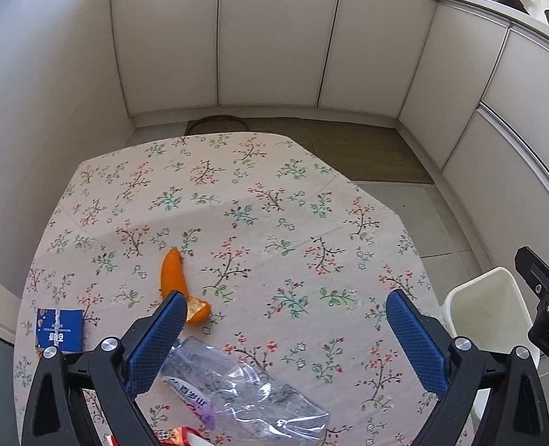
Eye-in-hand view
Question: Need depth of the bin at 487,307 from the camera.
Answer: Looks like 33.3 cm.

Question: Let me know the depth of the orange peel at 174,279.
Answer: 24.8 cm.

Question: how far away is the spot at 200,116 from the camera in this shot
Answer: Roughly 93.7 cm.

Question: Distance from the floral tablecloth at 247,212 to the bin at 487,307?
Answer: 49.8 cm or so.

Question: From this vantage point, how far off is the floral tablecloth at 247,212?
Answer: Its depth is about 33.0 cm.

